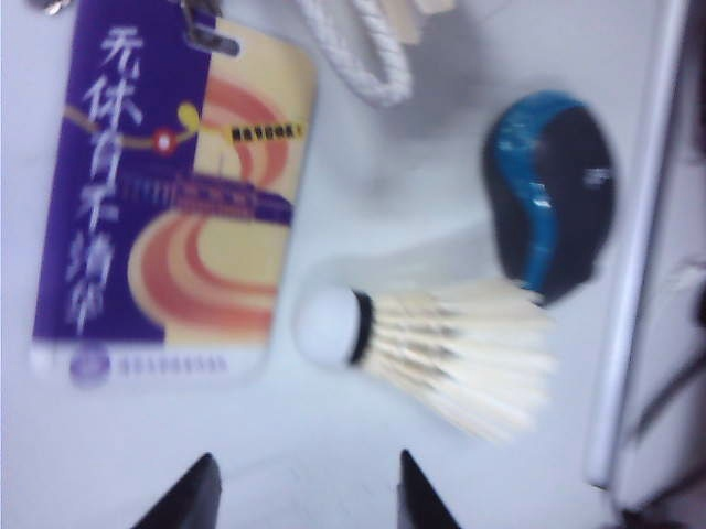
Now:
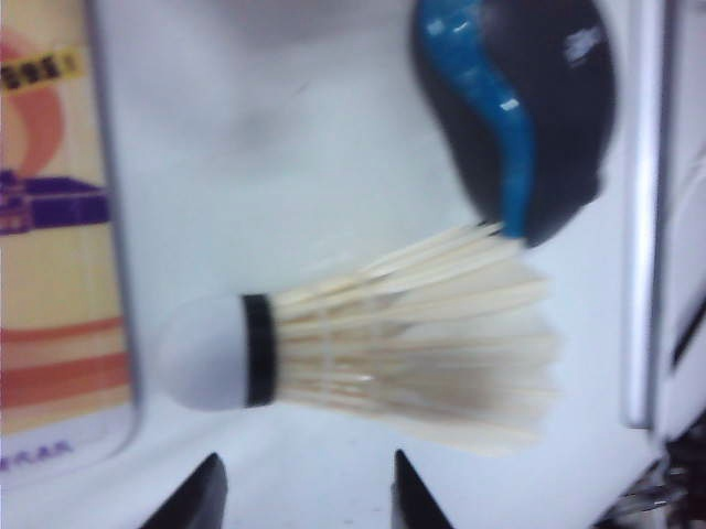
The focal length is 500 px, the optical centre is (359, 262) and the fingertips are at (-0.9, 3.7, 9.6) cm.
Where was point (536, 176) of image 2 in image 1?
[552, 256]
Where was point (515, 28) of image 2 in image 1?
[555, 157]
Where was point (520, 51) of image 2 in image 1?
[555, 172]
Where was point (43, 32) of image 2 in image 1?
[291, 110]
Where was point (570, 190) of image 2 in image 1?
[573, 271]
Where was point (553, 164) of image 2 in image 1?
[564, 250]
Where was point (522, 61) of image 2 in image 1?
[556, 178]
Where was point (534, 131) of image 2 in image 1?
[556, 226]
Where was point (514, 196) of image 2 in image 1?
[536, 266]
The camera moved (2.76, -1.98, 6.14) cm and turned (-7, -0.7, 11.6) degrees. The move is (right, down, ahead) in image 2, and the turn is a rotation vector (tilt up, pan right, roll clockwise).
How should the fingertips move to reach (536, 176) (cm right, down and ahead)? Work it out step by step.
In image 1: (552, 256)
Lens distortion: small
Corrected for the turn = (552, 256) rotated by (7, 0.7, -11.6) degrees = (550, 154)
Shift in y = 154 − 176 = -22 px
Pixels from centre = 154 − 262 = -108 px
Depth = (focal length × move down − pixels from centre × move ahead) / shift = (500 × (-1.98) − (-108) × 6.14) / (-22) = (-990 − (-663.12)) / (-22) = -326.88 / (-22) = 14.9 cm
Right of the camera = (x − centre x) × depth / focal length = (536 − 359) × 14.9 / 500 = 5.3 cm
Down from the camera = (y − centre y) × depth / focal length = (176 − 262) × 14.9 / 500 = -2.6 cm
From the fingertips = (right, down, depth) − fingertips = (5.3, -2.6, 14.9) − (-0.9, 3.7, 9.6) = (6.2, -6.3, 5.3) cm
Between the fingers? no
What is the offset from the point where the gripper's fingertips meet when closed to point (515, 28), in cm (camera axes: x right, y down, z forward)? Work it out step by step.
In image 1: (555, 157)
Lens distortion: small
Corrected for the turn = (555, 157) rotated by (7, 0.7, -11.6) degrees = (537, 51)
Shift in y = 51 − 28 = 23 px
Pixels from centre = 51 − 262 = -211 px
Depth = (focal length × move down − pixels from centre × move ahead) / shift = (500 × (-1.98) − (-211) × 6.14) / 23 = (-990 − (-1295.54)) / 23 = 305.54 / 23 = 13.3 cm
Right of the camera = (x − centre x) × depth / focal length = (515 − 359) × 13.3 / 500 = 4.1 cm
Down from the camera = (y − centre y) × depth / focal length = (28 − 262) × 13.3 / 500 = -6.2 cm
From the fingertips = (right, down, depth) − fingertips = (4.1, -6.2, 13.3) − (-0.9, 3.7, 9.6) = (5.0, -9.9, 3.7) cm
Between the fingers? no
